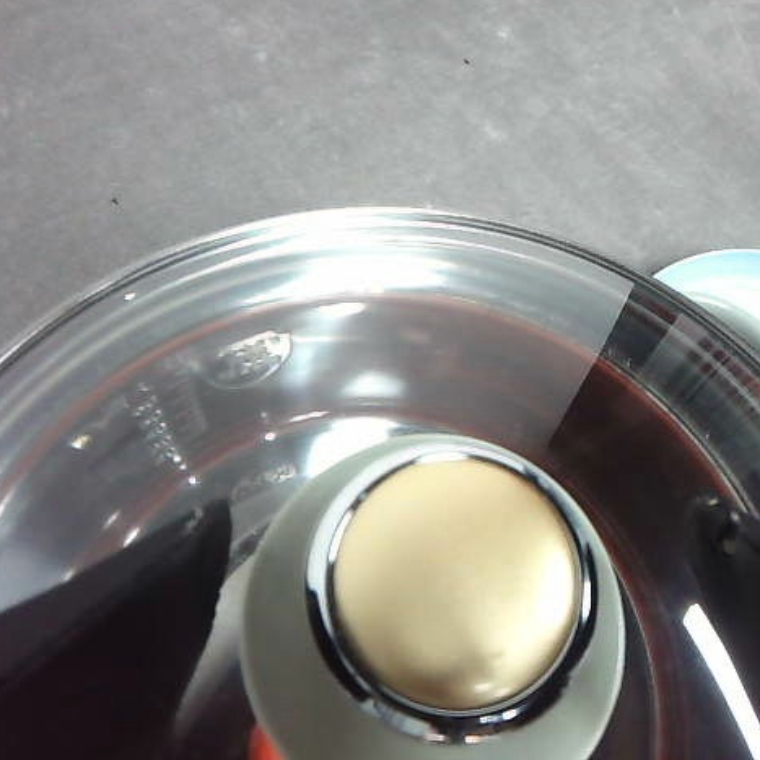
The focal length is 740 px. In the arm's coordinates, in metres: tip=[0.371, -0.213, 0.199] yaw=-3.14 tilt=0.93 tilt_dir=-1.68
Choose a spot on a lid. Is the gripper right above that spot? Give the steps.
Lid: at (401, 479)
Where the gripper would land: (461, 519)
Error right in the image ≈ -0.012 m
Error up in the image ≈ 0.001 m
Image right, in the arm's axes = (cos(yaw), sin(yaw)) = (cos(-3.14), sin(-3.14)) = (-1.000, -0.002)
Image up, in the arm's axes = (-sin(yaw), cos(yaw)) = (0.002, -1.000)
Move = error right · image right + error up · image up = -0.012 · (-1.000, -0.002) + 0.001 · (0.002, -1.000) = (0.012, -0.001) m
Goal = tip + move = (0.371, -0.213) + (0.012, -0.001) = (0.383, -0.214) m
Length of the move = √(0.012² + (-0.001)²) = 0.012 m
Lined up (within 0.02 m)? 0.012 < 0.02, so yes
